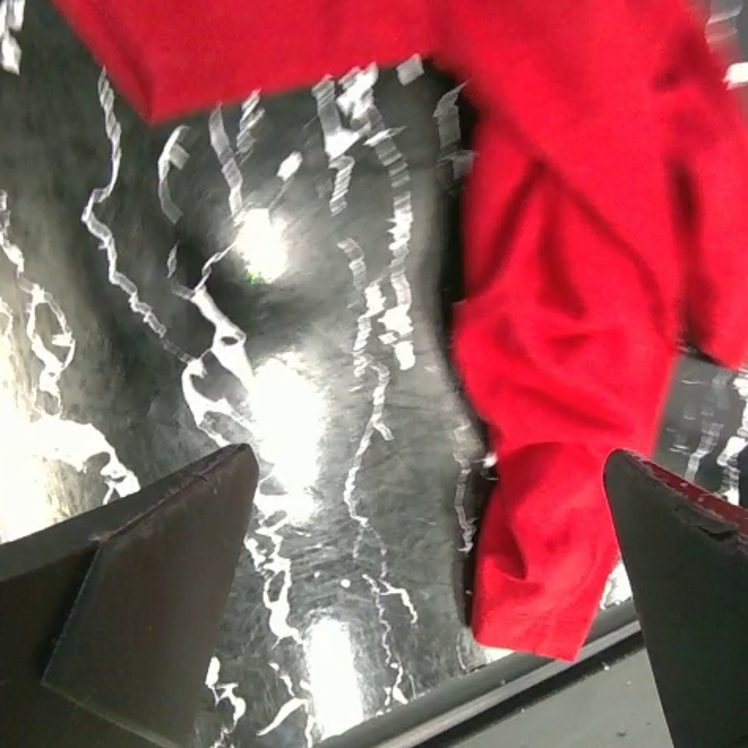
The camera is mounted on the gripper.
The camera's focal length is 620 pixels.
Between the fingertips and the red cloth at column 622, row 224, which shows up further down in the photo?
the fingertips
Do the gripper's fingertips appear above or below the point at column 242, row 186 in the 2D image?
below
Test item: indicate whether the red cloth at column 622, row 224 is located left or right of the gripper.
right
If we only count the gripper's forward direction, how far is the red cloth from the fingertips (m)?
0.125 meters
